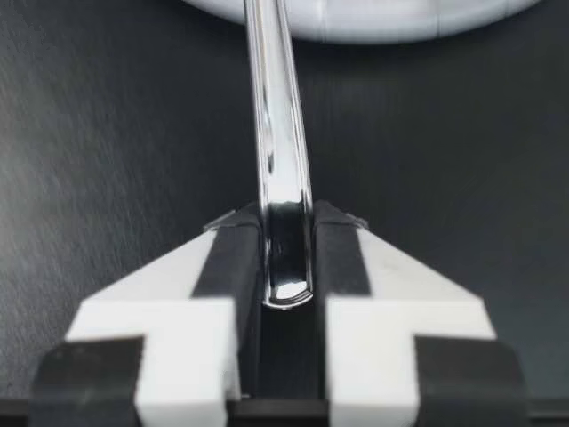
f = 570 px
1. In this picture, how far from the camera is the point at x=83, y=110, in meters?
0.194 meters.
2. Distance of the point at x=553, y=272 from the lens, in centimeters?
20.1 centimeters.
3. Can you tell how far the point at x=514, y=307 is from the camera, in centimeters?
19.9 centimeters.
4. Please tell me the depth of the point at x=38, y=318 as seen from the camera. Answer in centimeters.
18.7 centimeters.
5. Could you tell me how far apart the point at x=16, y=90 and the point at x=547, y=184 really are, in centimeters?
18.9 centimeters.
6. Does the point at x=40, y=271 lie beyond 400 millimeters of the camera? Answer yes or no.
No.
